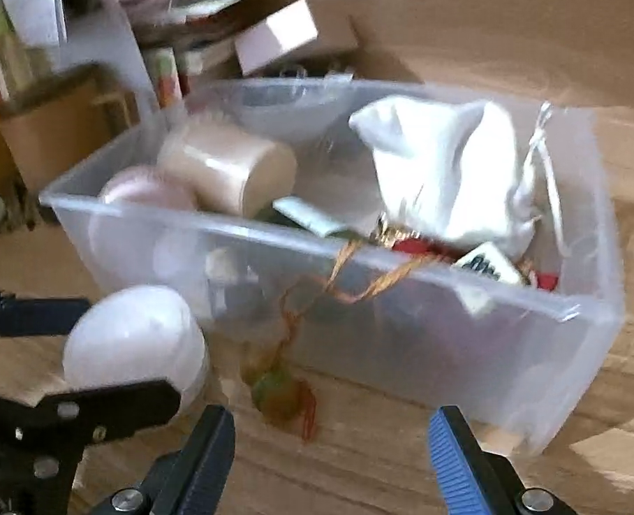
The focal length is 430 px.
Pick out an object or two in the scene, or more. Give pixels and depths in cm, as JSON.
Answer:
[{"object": "small green charm", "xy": [277, 388], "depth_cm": 15.9}]

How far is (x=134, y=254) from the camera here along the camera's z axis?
187 mm

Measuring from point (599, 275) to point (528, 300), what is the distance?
0.03 meters

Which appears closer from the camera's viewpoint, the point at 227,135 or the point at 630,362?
the point at 630,362

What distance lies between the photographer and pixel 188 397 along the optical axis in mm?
164

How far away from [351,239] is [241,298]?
0.159ft

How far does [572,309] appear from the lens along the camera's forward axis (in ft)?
0.31

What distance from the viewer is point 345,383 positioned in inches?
6.90

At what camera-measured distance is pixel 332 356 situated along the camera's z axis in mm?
166

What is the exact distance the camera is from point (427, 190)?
183 millimetres

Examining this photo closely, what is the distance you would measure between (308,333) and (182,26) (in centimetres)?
24.7

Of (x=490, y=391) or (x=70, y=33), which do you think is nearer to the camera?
(x=490, y=391)

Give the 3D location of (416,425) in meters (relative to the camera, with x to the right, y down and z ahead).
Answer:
(0.039, 0.065, 0.156)

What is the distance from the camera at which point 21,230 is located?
32.8 centimetres

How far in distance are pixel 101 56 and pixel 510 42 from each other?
32.0cm

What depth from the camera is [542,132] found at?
170 millimetres

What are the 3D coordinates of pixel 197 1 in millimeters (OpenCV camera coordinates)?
(-93, -202, 287)

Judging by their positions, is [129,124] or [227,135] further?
[129,124]
